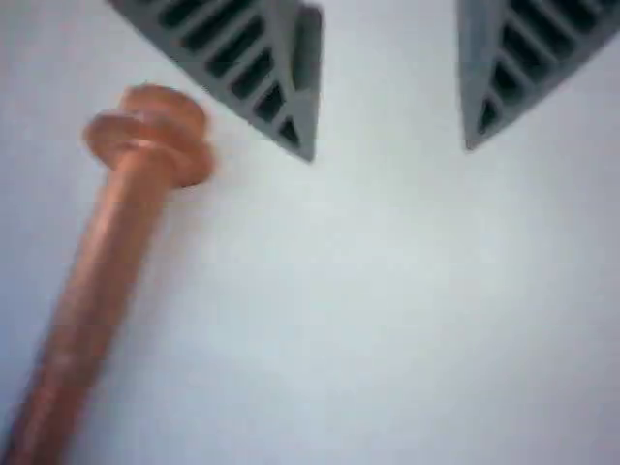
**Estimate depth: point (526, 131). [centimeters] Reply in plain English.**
Roughly 15.0 cm from the viewpoint.

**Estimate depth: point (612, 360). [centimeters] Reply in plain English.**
Roughly 18.3 cm from the viewpoint.

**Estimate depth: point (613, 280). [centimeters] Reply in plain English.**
Roughly 16.9 cm from the viewpoint.

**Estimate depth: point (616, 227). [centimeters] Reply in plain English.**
Roughly 16.0 cm from the viewpoint.

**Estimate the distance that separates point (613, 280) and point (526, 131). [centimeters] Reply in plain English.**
Somewhere around 7.1 cm.

